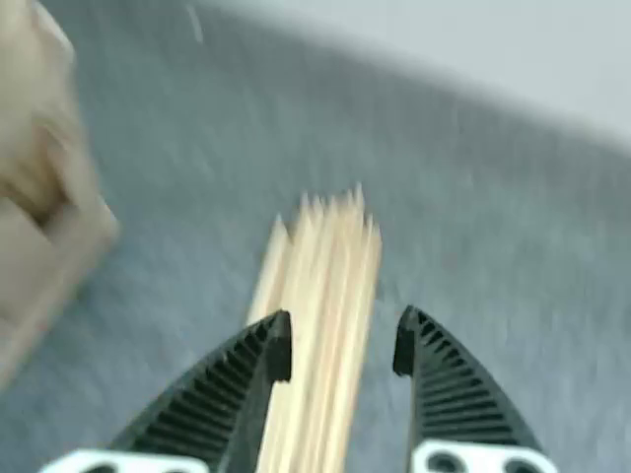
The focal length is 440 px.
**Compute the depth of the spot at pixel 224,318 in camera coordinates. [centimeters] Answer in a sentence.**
The camera sees the spot at pixel 224,318 at a depth of 27.4 centimeters.

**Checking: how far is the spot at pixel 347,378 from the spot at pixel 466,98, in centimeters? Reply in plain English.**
Straight-line distance, the spot at pixel 347,378 to the spot at pixel 466,98: 29.7 centimeters.

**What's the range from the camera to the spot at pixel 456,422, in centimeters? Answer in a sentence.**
The spot at pixel 456,422 has a depth from the camera of 8.3 centimeters.

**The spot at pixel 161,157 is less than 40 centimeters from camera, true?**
yes

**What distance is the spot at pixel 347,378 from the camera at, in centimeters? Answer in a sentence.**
Looking through the camera, the spot at pixel 347,378 is about 27.5 centimeters away.

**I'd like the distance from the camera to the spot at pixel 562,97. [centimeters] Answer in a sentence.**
Seen from the camera, the spot at pixel 562,97 lies at a depth of 43.1 centimeters.

